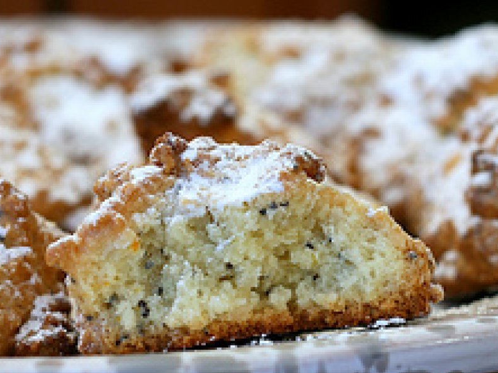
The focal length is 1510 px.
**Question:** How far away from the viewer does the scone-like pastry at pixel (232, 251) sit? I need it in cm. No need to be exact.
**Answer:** roughly 28 cm

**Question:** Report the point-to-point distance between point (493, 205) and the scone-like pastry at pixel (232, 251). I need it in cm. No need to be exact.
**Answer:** roughly 8 cm

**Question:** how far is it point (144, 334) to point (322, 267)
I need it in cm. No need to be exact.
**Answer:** roughly 4 cm

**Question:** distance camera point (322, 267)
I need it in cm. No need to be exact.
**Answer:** roughly 28 cm

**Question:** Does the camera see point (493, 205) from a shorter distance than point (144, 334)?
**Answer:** no

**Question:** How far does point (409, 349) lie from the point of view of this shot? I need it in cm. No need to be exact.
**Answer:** roughly 25 cm

